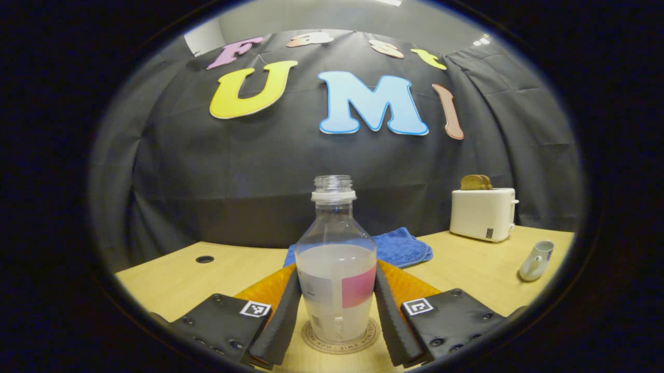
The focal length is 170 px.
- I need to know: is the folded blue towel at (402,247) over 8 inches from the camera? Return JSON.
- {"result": true}
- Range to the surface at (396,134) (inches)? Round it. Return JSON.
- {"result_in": 19}
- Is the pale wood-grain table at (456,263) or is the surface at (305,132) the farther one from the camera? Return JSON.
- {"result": "surface at (305,132)"}
